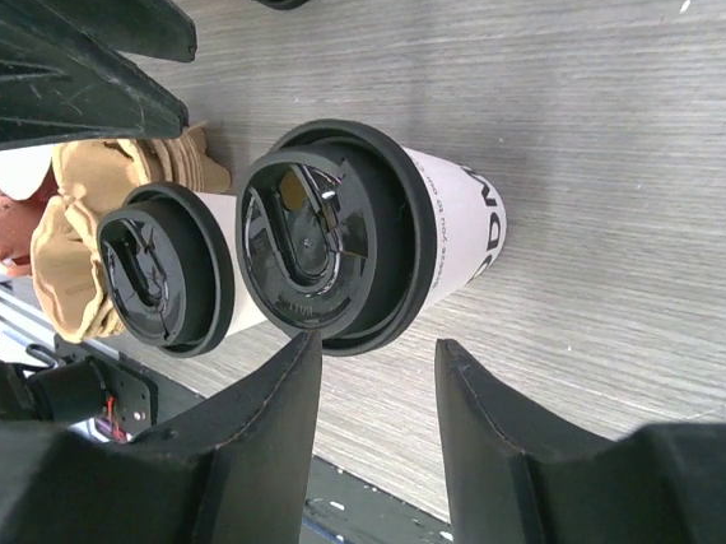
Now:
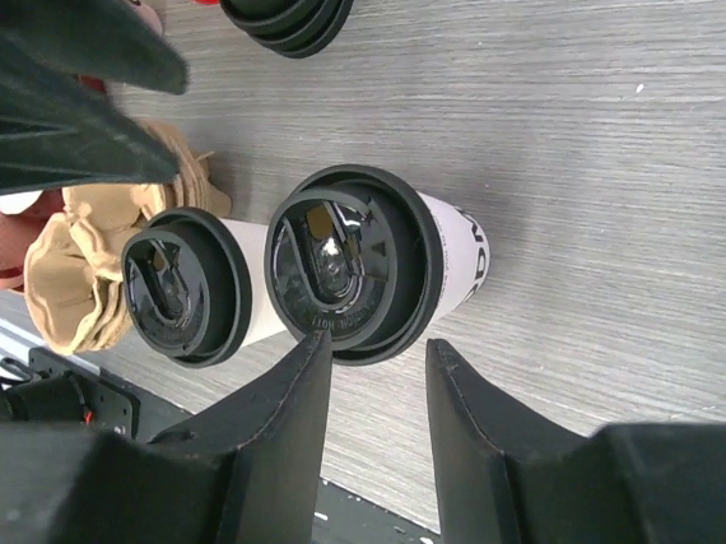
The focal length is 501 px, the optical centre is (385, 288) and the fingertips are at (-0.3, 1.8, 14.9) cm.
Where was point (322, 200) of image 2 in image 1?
[290, 164]
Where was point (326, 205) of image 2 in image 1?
[295, 169]
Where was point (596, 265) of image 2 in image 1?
[632, 228]
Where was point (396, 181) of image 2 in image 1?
[380, 137]
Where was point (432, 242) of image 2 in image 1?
[421, 209]
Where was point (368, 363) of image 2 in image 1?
[360, 352]
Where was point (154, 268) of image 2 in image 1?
[133, 250]
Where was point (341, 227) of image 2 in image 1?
[314, 195]
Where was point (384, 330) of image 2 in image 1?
[369, 315]
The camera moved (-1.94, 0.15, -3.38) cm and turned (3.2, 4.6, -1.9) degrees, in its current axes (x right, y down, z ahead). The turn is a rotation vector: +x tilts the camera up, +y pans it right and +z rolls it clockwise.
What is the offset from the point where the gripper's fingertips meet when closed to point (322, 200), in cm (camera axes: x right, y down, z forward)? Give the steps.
Same point in image 1: (290, 164)
Lens distortion: small
Corrected for the turn = (290, 164) rotated by (-3.2, -4.6, 1.9) degrees = (253, 188)
Parallax in x = 253 - 322 = -69 px
Pixels from centre = 253 - 385 = -132 px
Depth = (focal length * move right - pixels from centre * move ahead) / parallax = (501 * (-1.94) - (-132) * (-3.38)) / (-69) = (-971.94 - 446.16) / (-69) = -1418.1 / (-69) = 20.6 cm
Right of the camera = (x - centre x) * depth / focal length = (322 - 385) * 20.6 / 501 = -2.6 cm
Down from the camera = (y - centre y) * depth / focal length = (200 - 288) * 20.6 / 501 = -3.6 cm
Offset = (right, down, depth) - fingertips = (-2.6, -3.6, 20.6) - (-0.3, 1.8, 14.9) = (-2.3, -5.4, 5.7) cm
Between the fingers? no
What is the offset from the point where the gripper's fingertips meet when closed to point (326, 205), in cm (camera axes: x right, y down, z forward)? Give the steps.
Same point in image 1: (295, 169)
Lens distortion: small
Corrected for the turn = (295, 169) rotated by (-3.2, -4.6, 1.9) degrees = (258, 193)
Parallax in x = 258 - 326 = -68 px
Pixels from centre = 258 - 385 = -127 px
Depth = (focal length * move right - pixels from centre * move ahead) / parallax = (501 * (-1.94) - (-127) * (-3.38)) / (-68) = (-971.94 - 429.26) / (-68) = -1401.2 / (-68) = 20.6 cm
Right of the camera = (x - centre x) * depth / focal length = (326 - 385) * 20.6 / 501 = -2.4 cm
Down from the camera = (y - centre y) * depth / focal length = (205 - 288) * 20.6 / 501 = -3.4 cm
Offset = (right, down, depth) - fingertips = (-2.4, -3.4, 20.6) - (-0.3, 1.8, 14.9) = (-2.1, -5.2, 5.7) cm
Between the fingers? no
